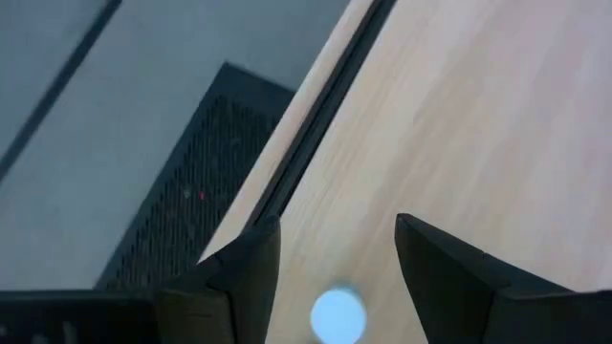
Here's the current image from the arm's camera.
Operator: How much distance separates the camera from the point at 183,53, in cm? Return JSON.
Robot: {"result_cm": 128}
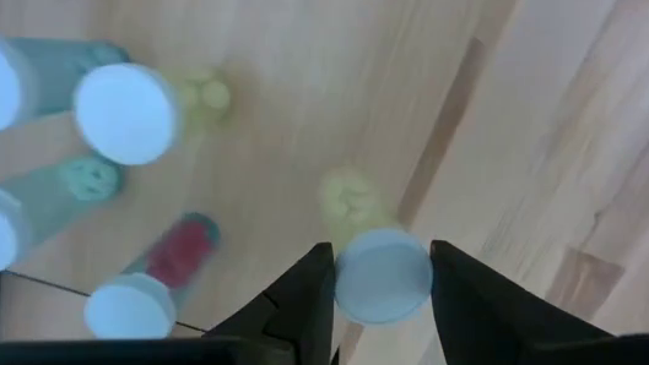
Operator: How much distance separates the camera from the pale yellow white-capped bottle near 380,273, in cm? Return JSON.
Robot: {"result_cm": 10}
